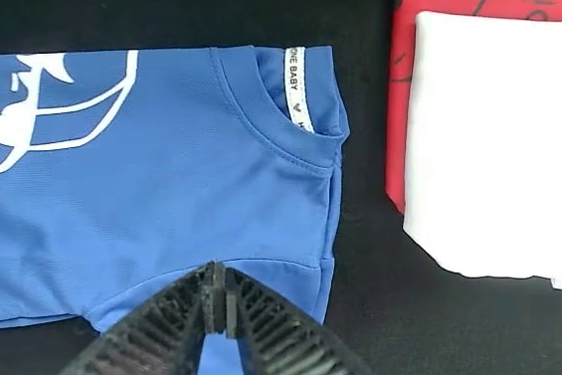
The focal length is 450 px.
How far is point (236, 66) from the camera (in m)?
0.257
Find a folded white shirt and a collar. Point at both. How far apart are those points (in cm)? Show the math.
Folded white shirt: at (482, 142), depth ≈ 25.0 cm
Collar: at (312, 100), depth ≈ 25.6 cm
Gap across the image ≈ 9.6 cm
Depth gap = 25.6 - 25.0 = 0.6 cm
Distance = √(gap across the image² + depth gap²) = √(9.6² + 0.6²) = 9.6 cm
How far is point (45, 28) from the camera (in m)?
0.276
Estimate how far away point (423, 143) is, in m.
0.255
